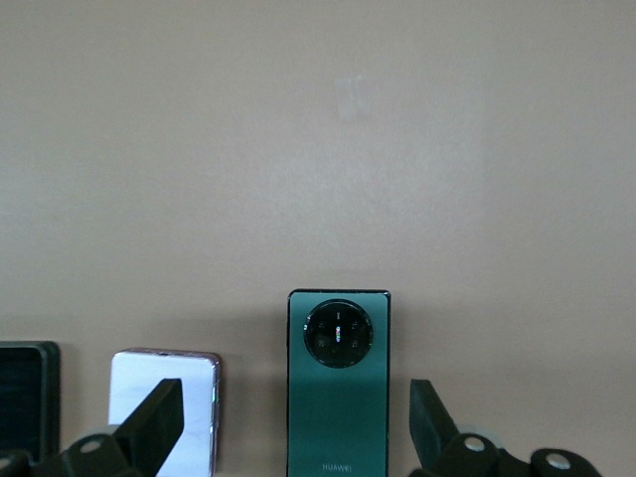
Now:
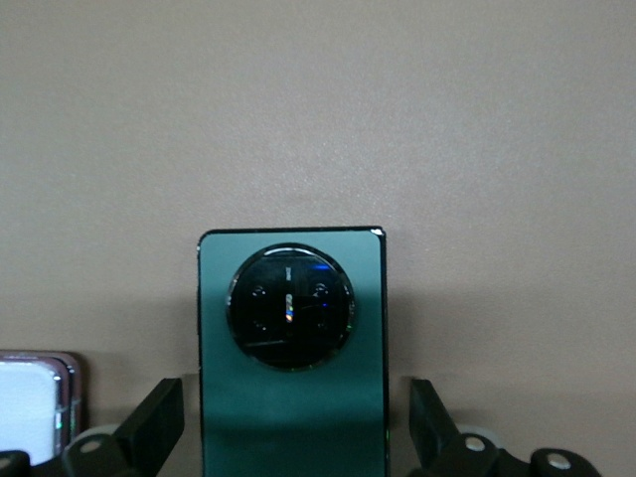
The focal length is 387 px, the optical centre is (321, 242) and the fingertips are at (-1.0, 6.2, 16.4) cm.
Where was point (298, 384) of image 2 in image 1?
[340, 372]
